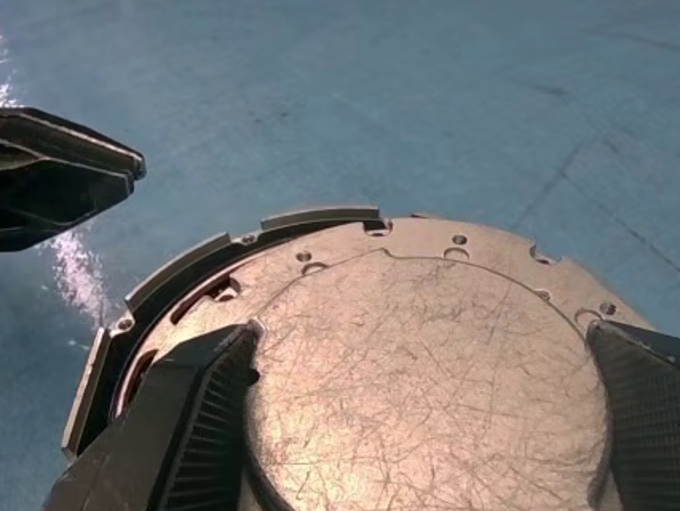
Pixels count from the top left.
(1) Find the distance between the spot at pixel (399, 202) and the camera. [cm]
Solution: I'd estimate 21.1 cm.
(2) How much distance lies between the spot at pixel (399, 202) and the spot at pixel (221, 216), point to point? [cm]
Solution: Looks like 6.1 cm.
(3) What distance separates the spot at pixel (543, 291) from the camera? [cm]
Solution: Estimated at 11.4 cm.
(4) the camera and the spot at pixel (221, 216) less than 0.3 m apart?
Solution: Yes
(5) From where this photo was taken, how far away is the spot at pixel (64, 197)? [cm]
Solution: Depth: 14.7 cm.
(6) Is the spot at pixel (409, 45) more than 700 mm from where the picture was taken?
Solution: No
